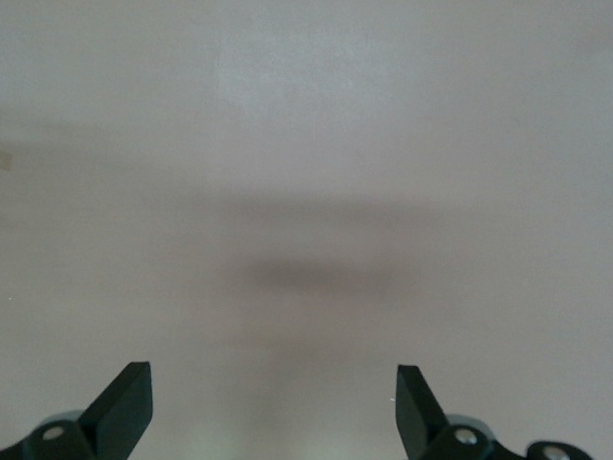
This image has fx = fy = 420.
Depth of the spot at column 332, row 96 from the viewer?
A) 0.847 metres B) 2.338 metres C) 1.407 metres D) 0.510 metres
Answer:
D) 0.510 metres
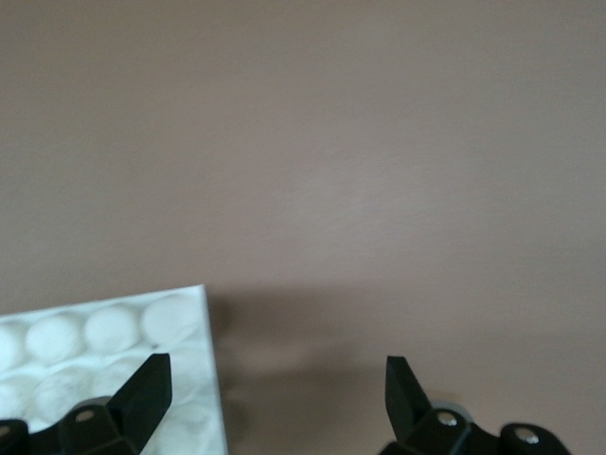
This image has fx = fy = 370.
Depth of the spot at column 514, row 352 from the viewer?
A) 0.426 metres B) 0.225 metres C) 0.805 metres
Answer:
B) 0.225 metres
